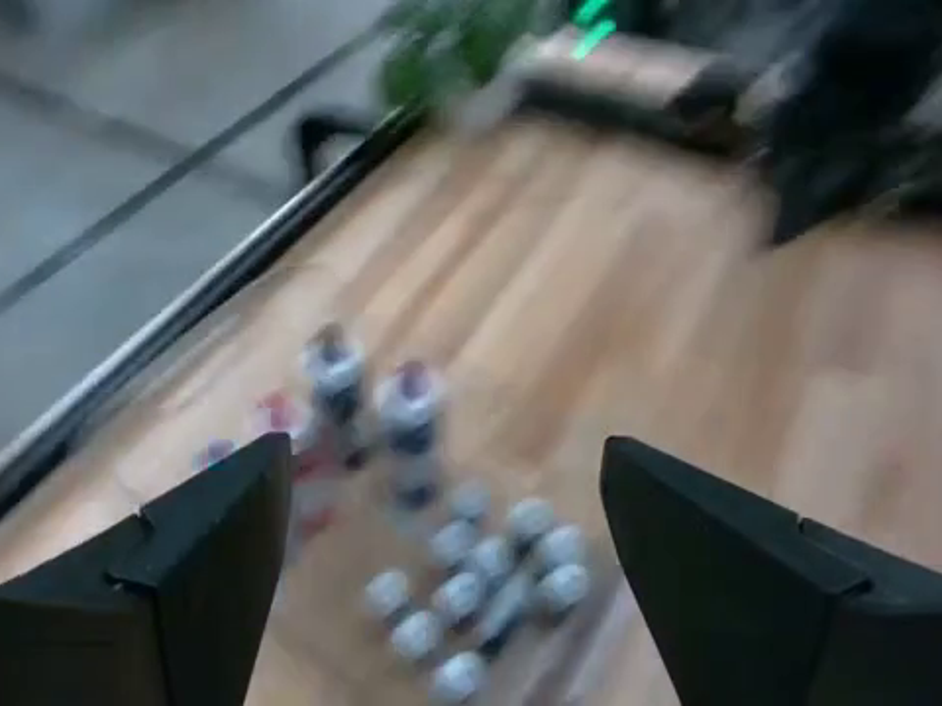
Operator: To line the hand up with the white cap near (460, 675), how far left or right, and how far up or down? I need it in centimeters. Tell me briefly.
Robot: Approximately 1.9 cm right and 20.8 cm down.
Operator: Moving forward 7 cm along where it's aimed, does the hand stay short of the white cap near (460, 675)? True or false?
Robot: true
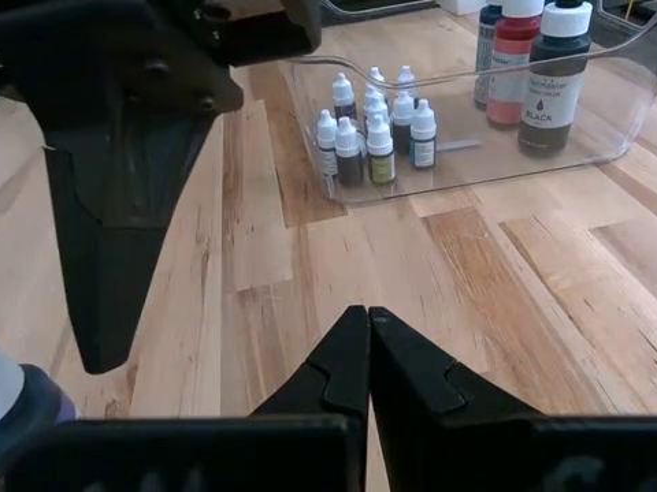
Operator: To line the hand up with the white cap near (563, 21), how far left or right, and how far up or down? I need it in centimeters. Tell me briefly.
Robot: Approximately 13.5 cm right and 9.0 cm up.
Operator: Moving forward 10 cm along where it's aimed, does the hand stay short of the white cap near (563, 21)? True or false?
Robot: true
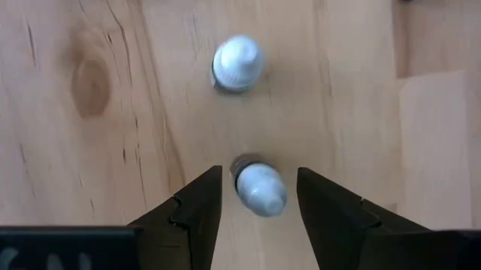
Operator: To line the hand up with the tiny white-capped bottle near (237, 62), how far left or right, and how far up or down? I need it in centimeters. Tell me briefly.
Robot: Approximately 1.1 cm left and 5.1 cm up.
